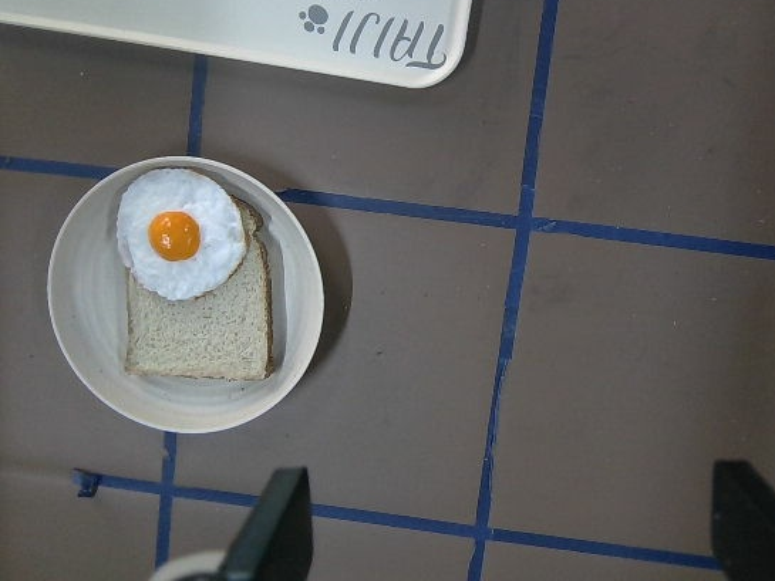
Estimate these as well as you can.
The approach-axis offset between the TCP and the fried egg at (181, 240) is 303 mm.
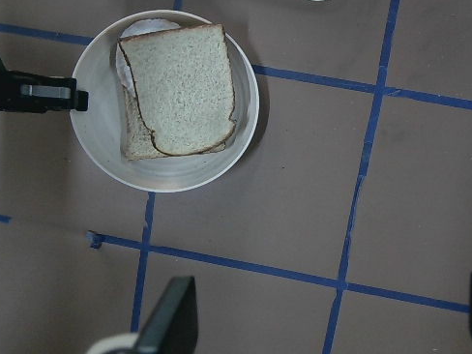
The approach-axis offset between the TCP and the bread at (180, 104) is 338 mm.
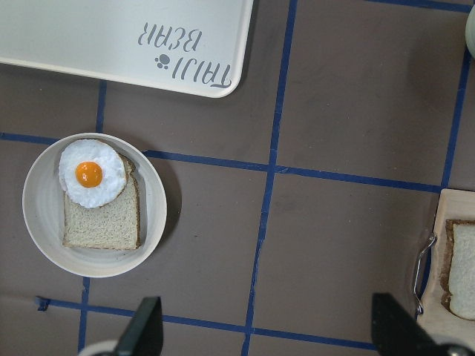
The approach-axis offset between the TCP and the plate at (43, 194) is 326 mm.
